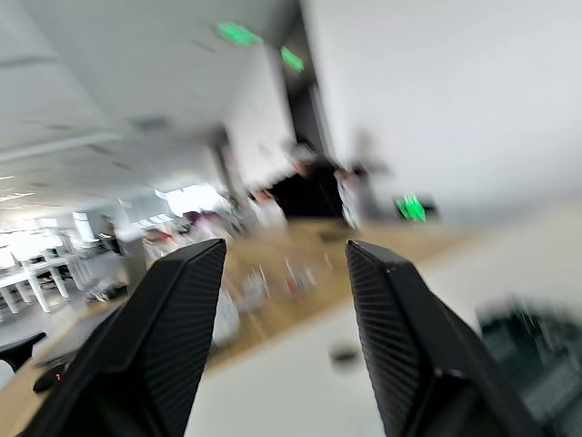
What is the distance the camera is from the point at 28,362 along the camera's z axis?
0.755 m

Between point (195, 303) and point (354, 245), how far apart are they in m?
0.053

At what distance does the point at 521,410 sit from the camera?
43 millimetres

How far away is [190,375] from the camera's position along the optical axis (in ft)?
0.229

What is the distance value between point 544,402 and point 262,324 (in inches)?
17.05

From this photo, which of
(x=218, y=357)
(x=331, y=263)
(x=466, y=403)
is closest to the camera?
(x=466, y=403)

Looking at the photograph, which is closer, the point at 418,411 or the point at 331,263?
the point at 418,411

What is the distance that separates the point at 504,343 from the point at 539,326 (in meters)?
0.052

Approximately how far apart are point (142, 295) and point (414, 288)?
63mm

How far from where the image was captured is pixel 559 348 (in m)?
0.290

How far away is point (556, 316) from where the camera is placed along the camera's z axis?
0.332 meters

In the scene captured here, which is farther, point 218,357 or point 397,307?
point 218,357

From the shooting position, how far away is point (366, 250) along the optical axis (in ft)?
0.274

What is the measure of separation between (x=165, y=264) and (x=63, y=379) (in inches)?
1.21

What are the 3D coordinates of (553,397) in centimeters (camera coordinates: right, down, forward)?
(23.5, 14.8, 24.4)

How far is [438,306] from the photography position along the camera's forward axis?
6.1 centimetres

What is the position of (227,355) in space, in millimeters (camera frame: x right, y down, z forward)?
(-117, 217, 492)

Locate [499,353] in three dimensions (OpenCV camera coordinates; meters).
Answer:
(0.231, 0.134, 0.308)

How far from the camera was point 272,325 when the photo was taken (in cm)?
54.6

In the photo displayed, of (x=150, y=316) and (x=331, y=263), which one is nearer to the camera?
(x=150, y=316)

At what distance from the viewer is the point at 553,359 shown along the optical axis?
28.0 cm

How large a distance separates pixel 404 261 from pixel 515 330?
14.51 inches

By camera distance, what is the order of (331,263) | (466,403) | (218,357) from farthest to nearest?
(331,263) → (218,357) → (466,403)
